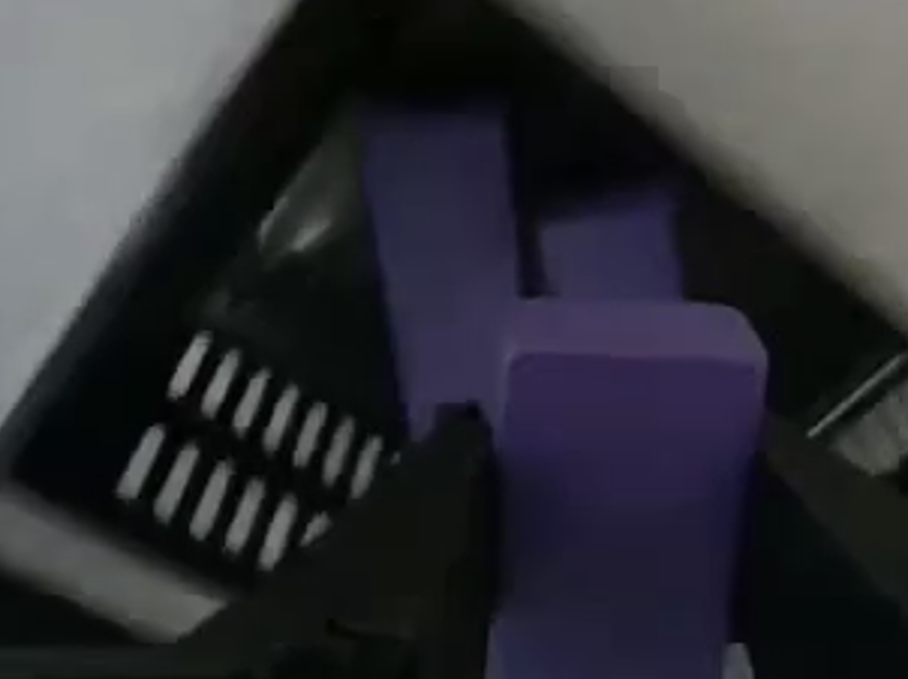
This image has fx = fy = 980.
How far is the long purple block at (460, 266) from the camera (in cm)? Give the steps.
Physical size ≈ 2.5 cm
Edge pixels: (382, 274), (520, 261)
Apparent size = √((520 − 382)² + (274 − 261)²) = 139 px
Depth = focal length × physical size / apparent size = 980 × 2.5 / 139 = 17.6 cm
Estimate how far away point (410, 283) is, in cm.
17.3
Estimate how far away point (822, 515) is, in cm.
7.9
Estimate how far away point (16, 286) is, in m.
0.20
